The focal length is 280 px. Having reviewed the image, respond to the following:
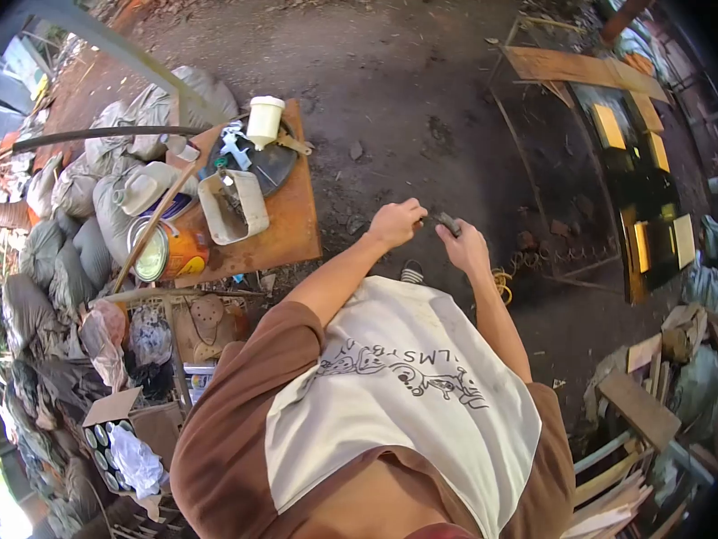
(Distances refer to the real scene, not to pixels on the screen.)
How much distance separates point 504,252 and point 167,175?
5.217ft

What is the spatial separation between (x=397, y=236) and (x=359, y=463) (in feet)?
1.422

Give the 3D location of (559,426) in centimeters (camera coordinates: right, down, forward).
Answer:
(28.2, 20.8, 25.6)

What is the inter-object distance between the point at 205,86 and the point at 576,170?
2667 millimetres

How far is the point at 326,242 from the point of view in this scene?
1.537 meters

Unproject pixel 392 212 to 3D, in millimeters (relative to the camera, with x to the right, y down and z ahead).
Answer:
(66, -110, 525)

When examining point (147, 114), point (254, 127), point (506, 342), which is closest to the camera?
point (506, 342)

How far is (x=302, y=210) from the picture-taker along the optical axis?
746 mm

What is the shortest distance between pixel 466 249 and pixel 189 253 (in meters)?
0.692

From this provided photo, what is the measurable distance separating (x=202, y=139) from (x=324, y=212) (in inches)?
34.35

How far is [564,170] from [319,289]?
1911 mm

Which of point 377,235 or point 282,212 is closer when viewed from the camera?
point 377,235

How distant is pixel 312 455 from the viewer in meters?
0.178

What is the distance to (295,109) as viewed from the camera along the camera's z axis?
0.749 metres

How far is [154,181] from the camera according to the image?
0.564 m

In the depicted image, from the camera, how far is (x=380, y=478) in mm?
172

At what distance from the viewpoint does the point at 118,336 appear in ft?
1.819

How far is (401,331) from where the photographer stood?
1.260 ft

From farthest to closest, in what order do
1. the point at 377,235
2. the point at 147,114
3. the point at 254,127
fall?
the point at 147,114
the point at 254,127
the point at 377,235

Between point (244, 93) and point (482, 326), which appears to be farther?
point (244, 93)

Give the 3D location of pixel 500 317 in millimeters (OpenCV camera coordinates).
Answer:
(240, 77, 416)

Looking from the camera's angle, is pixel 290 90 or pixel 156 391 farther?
pixel 290 90

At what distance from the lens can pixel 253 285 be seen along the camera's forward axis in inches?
60.39
